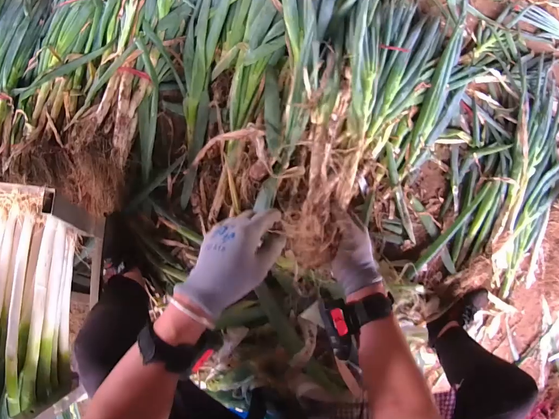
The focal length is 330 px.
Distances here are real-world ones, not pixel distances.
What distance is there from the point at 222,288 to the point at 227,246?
43mm

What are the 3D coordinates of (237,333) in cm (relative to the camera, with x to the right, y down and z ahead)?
(-7.4, 23.2, 58.5)

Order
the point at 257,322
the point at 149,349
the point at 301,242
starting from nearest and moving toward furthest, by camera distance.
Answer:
the point at 149,349 → the point at 301,242 → the point at 257,322

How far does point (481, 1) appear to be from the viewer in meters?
1.008

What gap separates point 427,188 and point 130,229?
0.749 metres

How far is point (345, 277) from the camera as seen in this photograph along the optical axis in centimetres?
46.9

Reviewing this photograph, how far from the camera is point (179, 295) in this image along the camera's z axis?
1.055 ft

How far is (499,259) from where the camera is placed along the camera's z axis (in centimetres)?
79.8

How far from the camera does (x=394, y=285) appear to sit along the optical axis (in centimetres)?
70.2

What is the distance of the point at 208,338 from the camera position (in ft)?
1.162

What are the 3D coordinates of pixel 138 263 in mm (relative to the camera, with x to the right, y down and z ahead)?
(-307, 126, 681)

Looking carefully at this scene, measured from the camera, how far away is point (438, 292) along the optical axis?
0.760 metres

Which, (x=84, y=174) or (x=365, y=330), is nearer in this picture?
(x=365, y=330)

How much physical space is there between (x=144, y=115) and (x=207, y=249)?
492 millimetres

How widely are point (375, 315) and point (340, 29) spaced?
2.212 ft

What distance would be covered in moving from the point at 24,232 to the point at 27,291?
101 millimetres

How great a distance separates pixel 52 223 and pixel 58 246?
1.64 inches

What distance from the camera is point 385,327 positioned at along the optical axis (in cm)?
40.5

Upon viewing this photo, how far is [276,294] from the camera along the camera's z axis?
61.7 centimetres

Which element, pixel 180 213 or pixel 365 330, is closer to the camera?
pixel 365 330

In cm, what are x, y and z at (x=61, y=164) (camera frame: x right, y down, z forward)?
(-52.2, -8.9, 66.6)

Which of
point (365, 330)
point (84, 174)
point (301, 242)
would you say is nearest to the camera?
point (365, 330)
